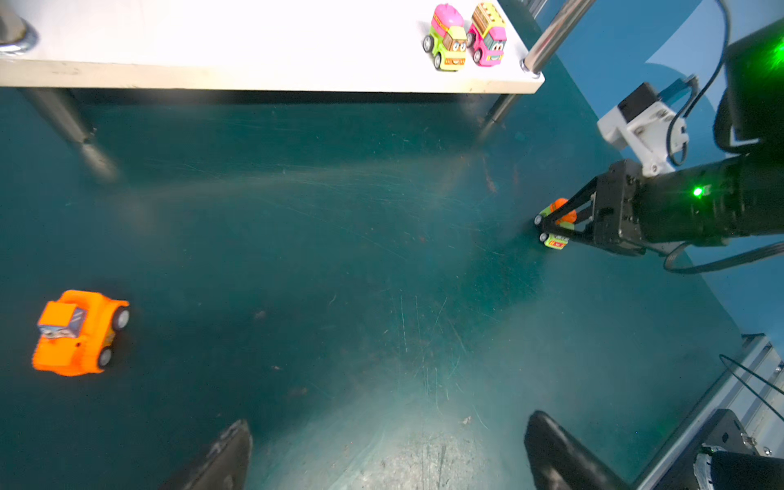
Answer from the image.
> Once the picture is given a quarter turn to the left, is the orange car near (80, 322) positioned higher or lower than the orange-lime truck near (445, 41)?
Lower
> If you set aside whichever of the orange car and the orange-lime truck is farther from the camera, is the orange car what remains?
Yes
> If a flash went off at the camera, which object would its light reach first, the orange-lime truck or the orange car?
The orange car
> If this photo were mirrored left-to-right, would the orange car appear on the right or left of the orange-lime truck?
Right
